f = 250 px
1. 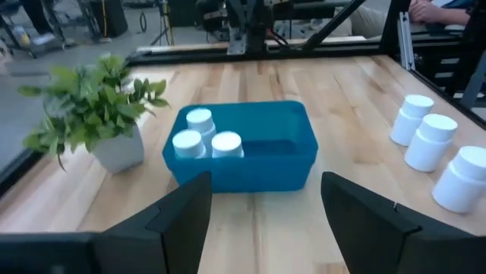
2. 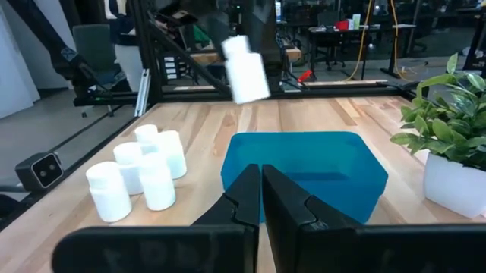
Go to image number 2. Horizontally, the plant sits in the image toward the right.
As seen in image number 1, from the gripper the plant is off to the left.
